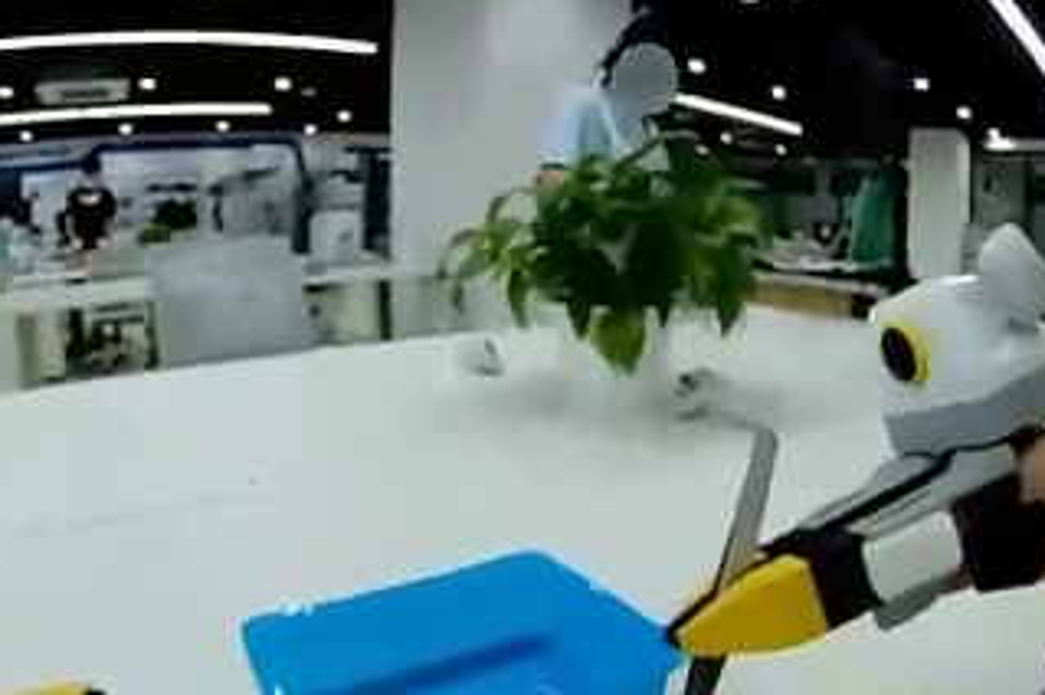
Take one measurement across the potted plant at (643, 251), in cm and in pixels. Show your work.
Physical size ≈ 31.8 cm
Edge pixels: (513, 305), (753, 207)
Apparent size = √((753 − 513)² + (305 − 207)²) = 259 px
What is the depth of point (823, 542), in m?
0.209
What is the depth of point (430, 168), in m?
3.390
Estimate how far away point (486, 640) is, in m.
0.350
